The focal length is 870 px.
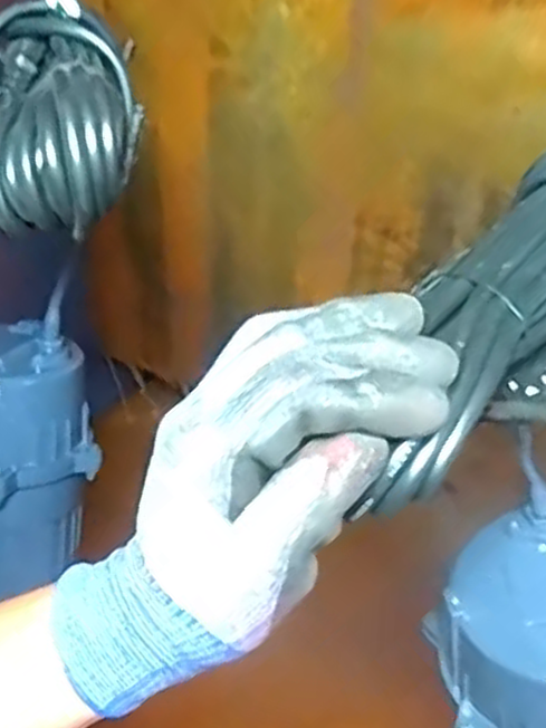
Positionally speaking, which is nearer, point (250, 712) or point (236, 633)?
point (236, 633)

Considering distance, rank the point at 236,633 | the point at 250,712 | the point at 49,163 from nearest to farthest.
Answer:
the point at 236,633, the point at 49,163, the point at 250,712

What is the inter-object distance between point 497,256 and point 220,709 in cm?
104.0

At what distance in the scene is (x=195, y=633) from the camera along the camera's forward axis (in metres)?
0.303

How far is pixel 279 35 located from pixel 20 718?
3.528 ft

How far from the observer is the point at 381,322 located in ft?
1.072

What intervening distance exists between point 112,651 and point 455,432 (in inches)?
5.99

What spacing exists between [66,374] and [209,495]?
1.194 feet

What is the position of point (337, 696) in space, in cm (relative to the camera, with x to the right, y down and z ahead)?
(9.8, 49.7, 125.3)

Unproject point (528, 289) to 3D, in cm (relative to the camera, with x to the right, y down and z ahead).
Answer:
(10.2, -2.8, 36.4)

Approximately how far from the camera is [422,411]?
0.980ft

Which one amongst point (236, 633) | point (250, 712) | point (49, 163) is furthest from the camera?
point (250, 712)

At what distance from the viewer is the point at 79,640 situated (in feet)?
1.034

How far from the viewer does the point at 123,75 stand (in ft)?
1.697

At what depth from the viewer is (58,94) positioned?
382 millimetres

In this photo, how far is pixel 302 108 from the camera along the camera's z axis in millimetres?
1289

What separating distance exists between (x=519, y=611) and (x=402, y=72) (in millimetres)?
878

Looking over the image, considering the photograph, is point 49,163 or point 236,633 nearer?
point 236,633

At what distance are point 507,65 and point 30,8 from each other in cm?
75.6

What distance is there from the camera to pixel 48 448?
0.633 meters

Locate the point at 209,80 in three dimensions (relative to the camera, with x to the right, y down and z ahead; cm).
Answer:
(-9.1, -38.6, 128.9)

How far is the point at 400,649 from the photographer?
1.259 meters

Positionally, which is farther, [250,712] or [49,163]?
[250,712]
